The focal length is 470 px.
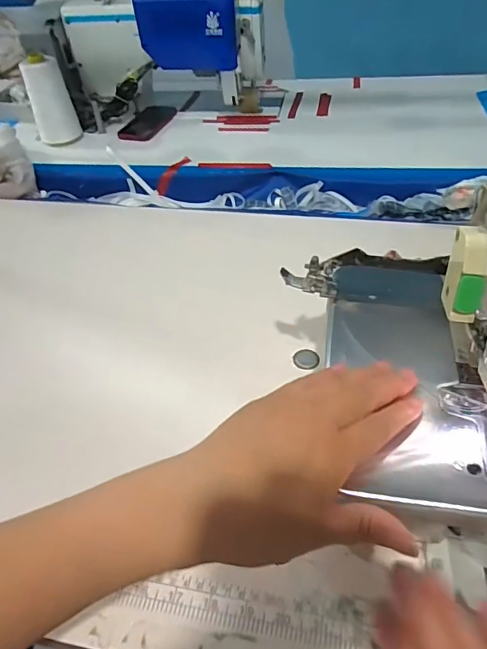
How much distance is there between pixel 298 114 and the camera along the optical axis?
105.9cm

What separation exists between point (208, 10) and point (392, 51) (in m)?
1.930

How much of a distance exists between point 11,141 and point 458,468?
1.007m

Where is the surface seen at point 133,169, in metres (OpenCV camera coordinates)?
(-0.222, -0.315, 0.941)

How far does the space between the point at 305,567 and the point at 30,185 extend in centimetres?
90.0

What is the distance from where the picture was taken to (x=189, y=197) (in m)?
0.928

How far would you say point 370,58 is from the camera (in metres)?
2.433

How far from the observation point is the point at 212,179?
2.996ft

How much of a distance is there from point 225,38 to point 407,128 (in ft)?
1.381

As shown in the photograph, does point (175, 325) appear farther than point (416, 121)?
No

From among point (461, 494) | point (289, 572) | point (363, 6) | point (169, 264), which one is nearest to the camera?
point (461, 494)

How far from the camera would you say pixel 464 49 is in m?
2.283

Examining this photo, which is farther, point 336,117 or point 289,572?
point 336,117

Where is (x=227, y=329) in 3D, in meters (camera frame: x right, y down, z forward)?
(-0.029, 0.008, 0.861)

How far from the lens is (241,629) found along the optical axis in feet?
1.071

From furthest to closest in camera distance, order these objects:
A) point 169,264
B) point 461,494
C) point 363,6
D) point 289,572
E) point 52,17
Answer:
point 363,6, point 52,17, point 169,264, point 289,572, point 461,494

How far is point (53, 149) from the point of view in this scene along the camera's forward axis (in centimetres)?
105.7

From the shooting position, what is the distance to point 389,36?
2.320 m

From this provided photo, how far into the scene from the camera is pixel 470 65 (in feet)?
7.709

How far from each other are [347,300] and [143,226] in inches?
19.07

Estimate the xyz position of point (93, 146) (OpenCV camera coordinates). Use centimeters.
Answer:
(-34.1, -40.8, 106.6)

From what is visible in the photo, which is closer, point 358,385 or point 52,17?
point 358,385

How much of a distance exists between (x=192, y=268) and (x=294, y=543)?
62.8cm
